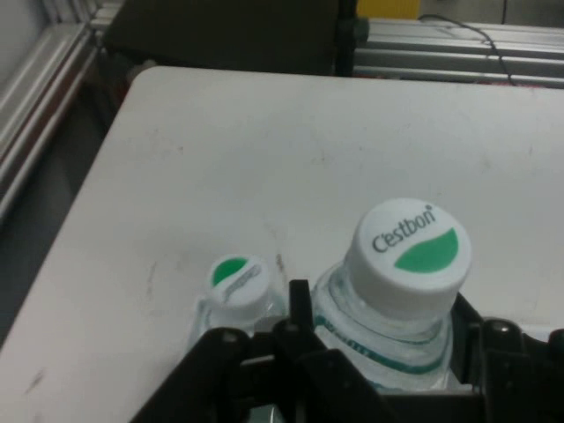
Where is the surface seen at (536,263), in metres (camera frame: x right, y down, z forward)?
(0.221, 0.046, 0.469)

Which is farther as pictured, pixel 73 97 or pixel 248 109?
pixel 73 97

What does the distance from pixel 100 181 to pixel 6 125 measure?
0.656ft

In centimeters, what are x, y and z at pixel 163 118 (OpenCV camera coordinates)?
(-13.6, -10.6, 61.0)

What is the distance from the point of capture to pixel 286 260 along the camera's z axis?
483 millimetres

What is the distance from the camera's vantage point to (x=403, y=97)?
61.2 centimetres

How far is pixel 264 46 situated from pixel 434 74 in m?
0.264

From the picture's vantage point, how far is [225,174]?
0.552m

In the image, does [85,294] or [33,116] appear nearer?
[85,294]

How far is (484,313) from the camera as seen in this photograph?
441mm

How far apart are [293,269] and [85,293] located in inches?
7.26

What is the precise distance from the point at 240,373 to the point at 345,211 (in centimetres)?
39.4

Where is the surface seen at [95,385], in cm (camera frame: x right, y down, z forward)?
(-14.6, 13.7, 42.1)

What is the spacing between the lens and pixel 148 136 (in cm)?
59.3

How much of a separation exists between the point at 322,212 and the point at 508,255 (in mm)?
169

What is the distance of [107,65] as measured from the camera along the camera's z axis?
2.716 feet

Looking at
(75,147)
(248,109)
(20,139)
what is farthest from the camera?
(75,147)

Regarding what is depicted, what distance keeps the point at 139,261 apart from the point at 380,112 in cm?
30.7

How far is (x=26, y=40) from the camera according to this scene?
0.751 m

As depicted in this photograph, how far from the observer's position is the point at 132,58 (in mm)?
730

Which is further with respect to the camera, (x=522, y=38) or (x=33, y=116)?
(x=522, y=38)

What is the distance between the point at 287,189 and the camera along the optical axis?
535 millimetres

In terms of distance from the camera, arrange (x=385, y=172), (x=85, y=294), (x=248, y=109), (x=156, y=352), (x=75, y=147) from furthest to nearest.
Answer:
(x=75, y=147), (x=248, y=109), (x=385, y=172), (x=85, y=294), (x=156, y=352)
